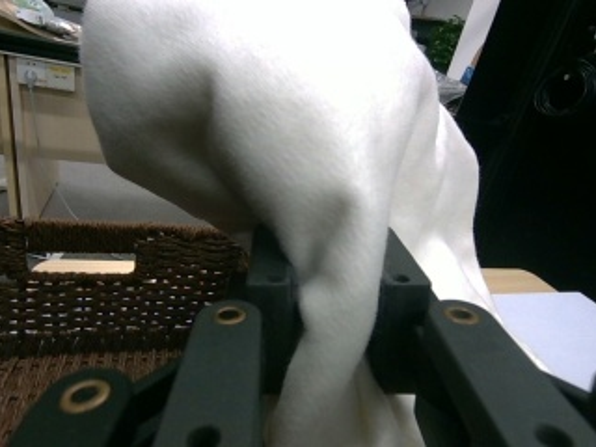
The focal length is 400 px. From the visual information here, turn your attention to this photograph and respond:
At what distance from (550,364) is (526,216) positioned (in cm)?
101.9

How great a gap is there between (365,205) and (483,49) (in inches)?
56.78

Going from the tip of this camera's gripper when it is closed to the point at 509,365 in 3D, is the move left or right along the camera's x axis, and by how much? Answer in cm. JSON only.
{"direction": "right", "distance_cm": 2.4}

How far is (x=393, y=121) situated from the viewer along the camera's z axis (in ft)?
0.288

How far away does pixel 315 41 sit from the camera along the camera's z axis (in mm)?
83

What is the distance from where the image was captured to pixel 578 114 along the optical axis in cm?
120.8

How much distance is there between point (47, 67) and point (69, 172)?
3.119 feet

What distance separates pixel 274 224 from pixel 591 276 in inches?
55.05

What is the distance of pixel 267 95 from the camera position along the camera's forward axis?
0.078m

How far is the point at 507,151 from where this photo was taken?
1356 millimetres

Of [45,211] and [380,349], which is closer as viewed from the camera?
[380,349]

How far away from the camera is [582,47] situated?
48.95 inches

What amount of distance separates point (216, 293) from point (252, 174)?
0.306m

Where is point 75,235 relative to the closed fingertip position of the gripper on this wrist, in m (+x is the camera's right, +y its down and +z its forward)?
(-0.178, 0.003, 0.190)

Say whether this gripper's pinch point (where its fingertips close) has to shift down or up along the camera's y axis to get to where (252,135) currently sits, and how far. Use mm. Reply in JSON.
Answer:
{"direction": "up", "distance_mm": 24}

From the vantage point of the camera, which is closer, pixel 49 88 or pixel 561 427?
pixel 561 427

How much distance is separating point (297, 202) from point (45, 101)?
160.9 centimetres

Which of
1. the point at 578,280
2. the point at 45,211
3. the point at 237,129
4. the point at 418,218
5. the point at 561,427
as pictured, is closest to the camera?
the point at 561,427

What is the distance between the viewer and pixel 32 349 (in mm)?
328

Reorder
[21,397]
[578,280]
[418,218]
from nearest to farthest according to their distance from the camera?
1. [418,218]
2. [21,397]
3. [578,280]

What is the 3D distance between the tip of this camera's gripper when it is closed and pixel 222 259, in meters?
0.253

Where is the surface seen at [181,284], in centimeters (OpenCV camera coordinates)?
(-10.4, 5.4, 35.5)

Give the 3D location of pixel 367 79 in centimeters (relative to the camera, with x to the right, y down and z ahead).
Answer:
(1.5, -3.1, 8.6)

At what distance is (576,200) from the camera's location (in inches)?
48.50

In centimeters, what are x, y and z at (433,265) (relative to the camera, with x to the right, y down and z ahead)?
(4.3, 1.3, 13.0)

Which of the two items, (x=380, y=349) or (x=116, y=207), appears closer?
(x=380, y=349)

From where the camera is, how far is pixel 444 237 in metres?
0.147
